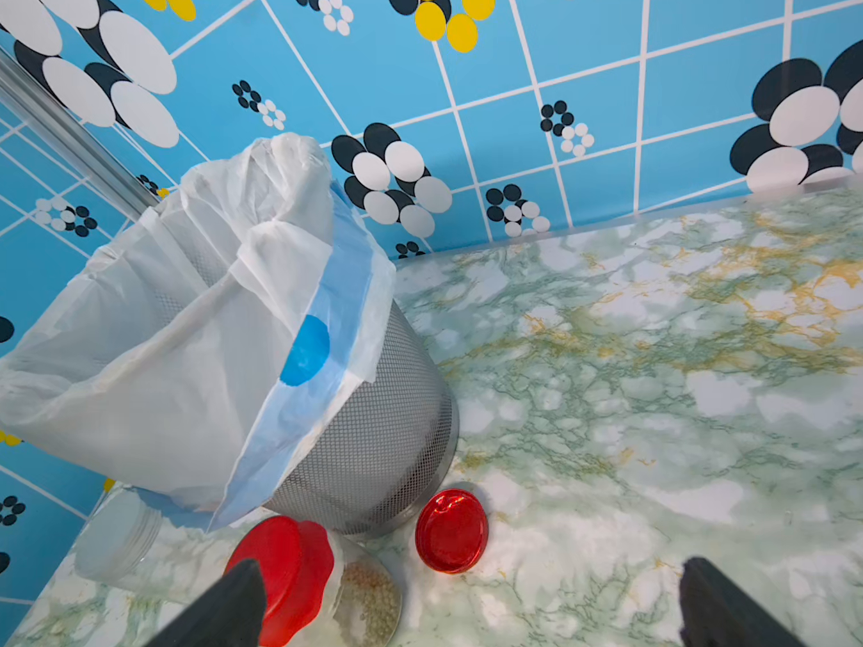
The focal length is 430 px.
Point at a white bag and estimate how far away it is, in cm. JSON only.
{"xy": [139, 385], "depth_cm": 20.7}
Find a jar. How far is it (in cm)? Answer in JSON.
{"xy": [331, 591], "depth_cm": 28.5}
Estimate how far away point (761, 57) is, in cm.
39.8
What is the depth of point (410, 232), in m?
0.670
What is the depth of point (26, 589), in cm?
60.0
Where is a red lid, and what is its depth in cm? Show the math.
Pixel: (289, 548)
Edge pixels: (261, 522), (309, 622)
Size in pixels = √((309 - 261)² + (622 - 522)²) = 111 px
Real size ≈ 6.9 cm
Depth = focal length · real size / size in pixels = 430 · 6.9 / 111 = 26.7 cm
